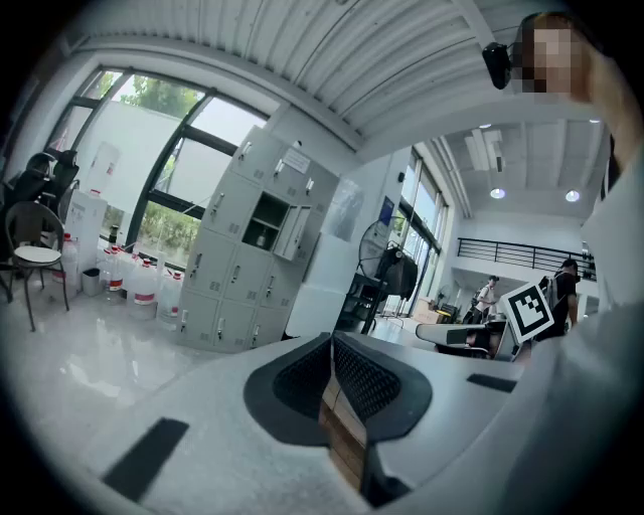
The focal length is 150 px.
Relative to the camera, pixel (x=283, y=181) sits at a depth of 3.7 feet.
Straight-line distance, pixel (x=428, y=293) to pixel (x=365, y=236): 13.2 feet.
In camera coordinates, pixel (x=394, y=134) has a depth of 4.7 feet.
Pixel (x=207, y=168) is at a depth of 4.2 feet.
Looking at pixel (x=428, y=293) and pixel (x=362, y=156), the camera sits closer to pixel (x=362, y=156).
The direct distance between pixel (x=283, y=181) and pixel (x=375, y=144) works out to 4.8 feet.
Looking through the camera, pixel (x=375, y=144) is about 5.5 feet away.
